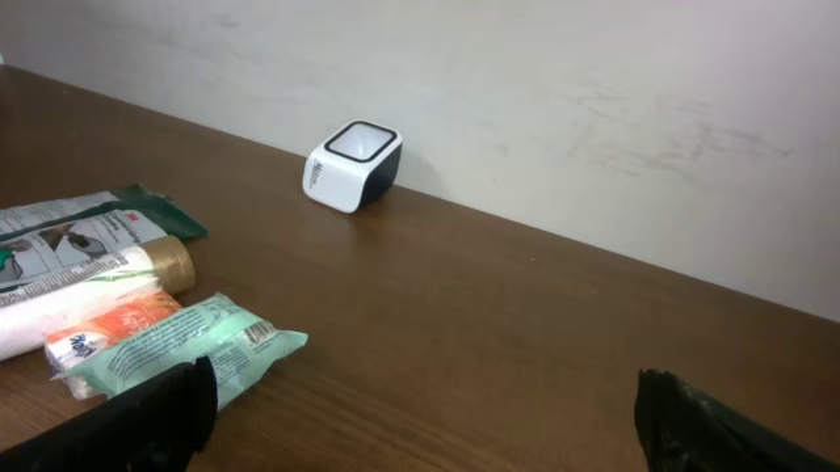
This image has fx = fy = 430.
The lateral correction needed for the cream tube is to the left.
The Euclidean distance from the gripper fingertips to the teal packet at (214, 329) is twenty-three centimetres.
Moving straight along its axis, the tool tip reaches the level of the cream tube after seventeen centimetres.
